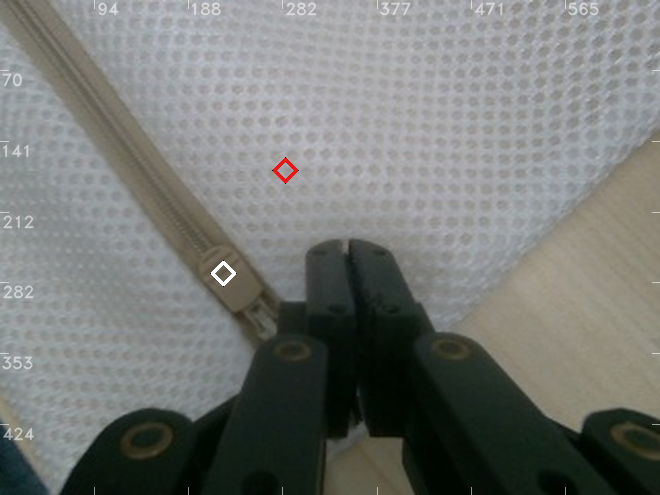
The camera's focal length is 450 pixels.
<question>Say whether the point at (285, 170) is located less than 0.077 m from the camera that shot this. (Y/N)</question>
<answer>N</answer>
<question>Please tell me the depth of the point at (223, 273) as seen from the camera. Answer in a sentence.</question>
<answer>The camera sees the point at (223, 273) at a depth of 0.103 m.</answer>
